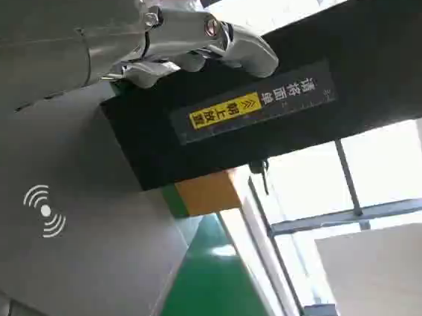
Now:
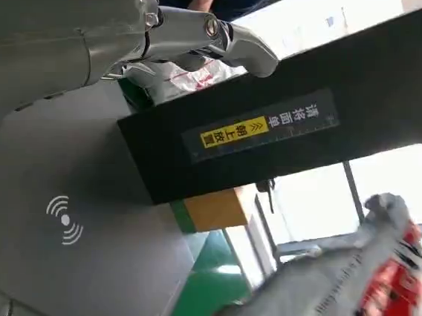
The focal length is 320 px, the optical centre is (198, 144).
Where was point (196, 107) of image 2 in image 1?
[183, 86]
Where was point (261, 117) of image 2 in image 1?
[253, 94]
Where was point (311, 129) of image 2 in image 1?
[307, 105]
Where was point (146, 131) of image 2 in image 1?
[132, 113]
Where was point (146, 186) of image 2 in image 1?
[134, 171]
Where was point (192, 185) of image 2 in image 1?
[183, 169]
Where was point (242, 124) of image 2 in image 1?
[233, 101]
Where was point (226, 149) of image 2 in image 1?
[218, 129]
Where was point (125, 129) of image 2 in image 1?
[110, 113]
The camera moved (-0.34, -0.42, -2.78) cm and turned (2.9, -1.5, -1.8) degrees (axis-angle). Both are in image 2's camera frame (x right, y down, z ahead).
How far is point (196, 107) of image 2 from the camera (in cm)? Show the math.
Same point in image 1: (183, 86)
Lens distortion: small
Corrected for the turn = (183, 86) rotated by (-2.9, 1.5, 1.8) degrees = (193, 102)
Parallax in y = 102 − 107 = -5 px, too small to triangulate
Depth by eye ≈ 46.1 cm
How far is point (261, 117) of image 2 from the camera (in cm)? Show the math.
Same point in image 1: (253, 94)
Lens distortion: small
Corrected for the turn = (253, 94) rotated by (-2.9, 1.5, 1.8) degrees = (263, 112)
Parallax in y = 112 − 117 = -5 px, too small to triangulate
Depth by eye ≈ 43.6 cm
